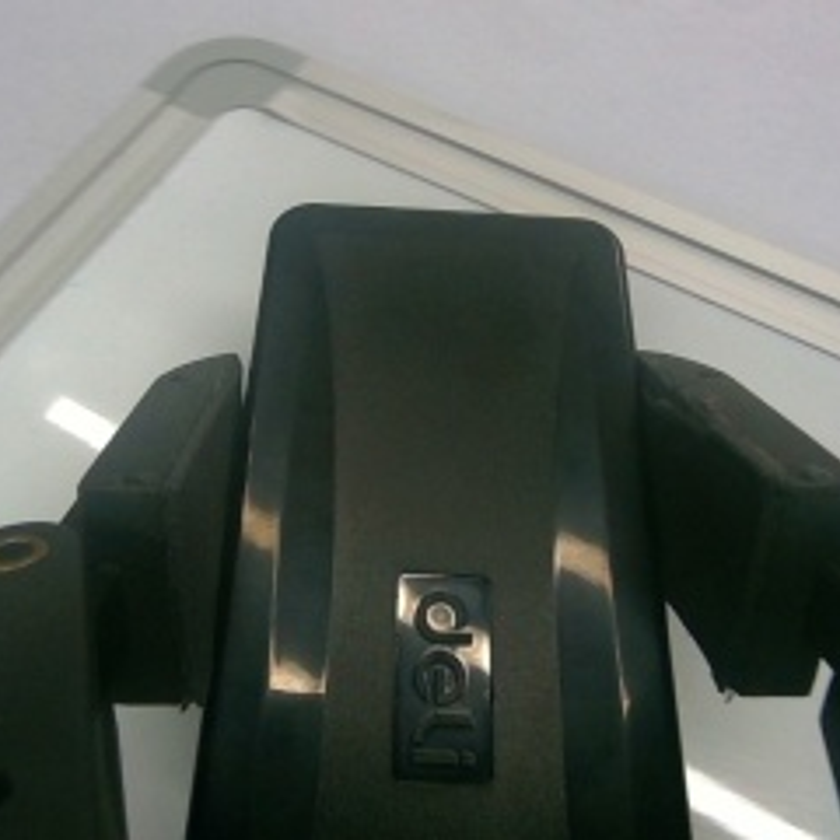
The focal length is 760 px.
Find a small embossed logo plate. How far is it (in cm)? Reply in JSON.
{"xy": [446, 691], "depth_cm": 7.3}
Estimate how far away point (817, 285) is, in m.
0.14
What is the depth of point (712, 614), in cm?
7.9
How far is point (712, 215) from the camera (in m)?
0.16
